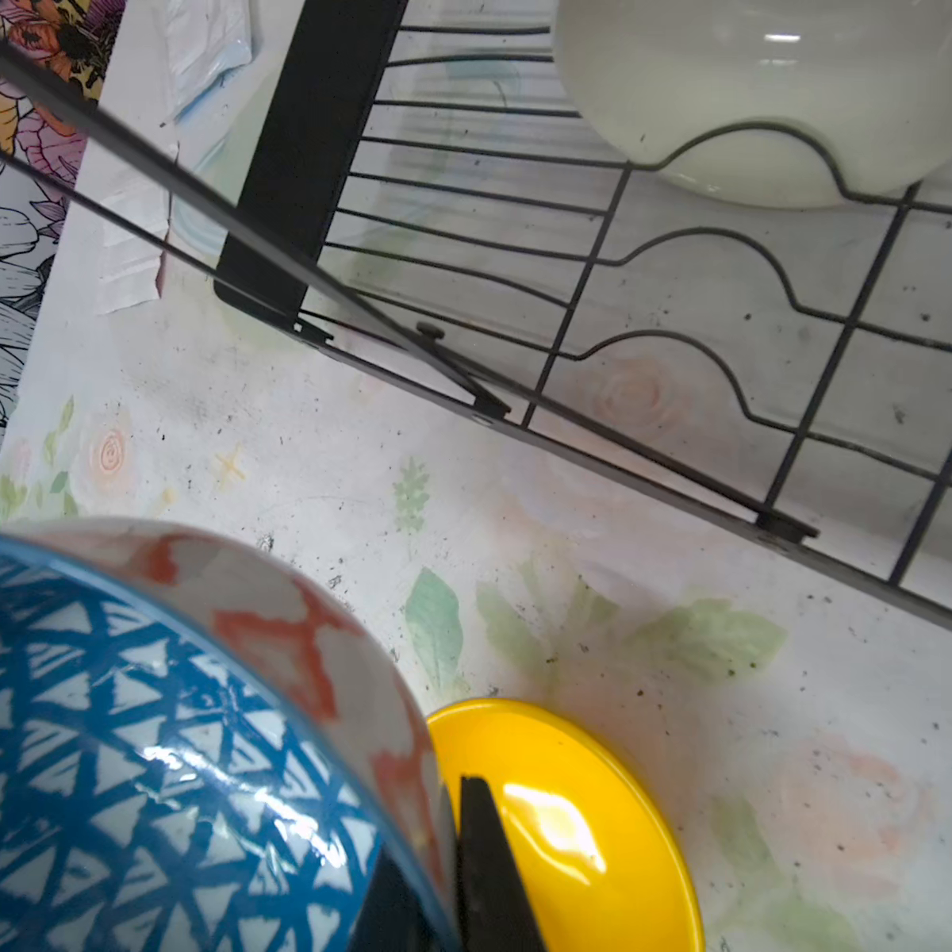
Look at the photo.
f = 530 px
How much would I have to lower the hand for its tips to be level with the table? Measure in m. 0.139 m
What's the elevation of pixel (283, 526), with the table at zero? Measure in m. 0.000 m
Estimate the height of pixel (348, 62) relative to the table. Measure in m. 0.042 m
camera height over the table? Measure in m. 0.224 m
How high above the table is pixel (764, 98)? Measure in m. 0.034 m
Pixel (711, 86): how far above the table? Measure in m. 0.039 m
